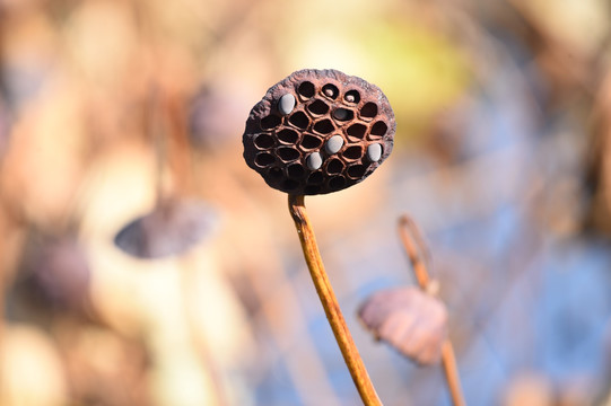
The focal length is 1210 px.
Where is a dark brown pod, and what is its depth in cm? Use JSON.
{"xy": [319, 132], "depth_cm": 76.7}
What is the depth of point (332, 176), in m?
0.777
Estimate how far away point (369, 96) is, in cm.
77.0
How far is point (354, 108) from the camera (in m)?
0.768
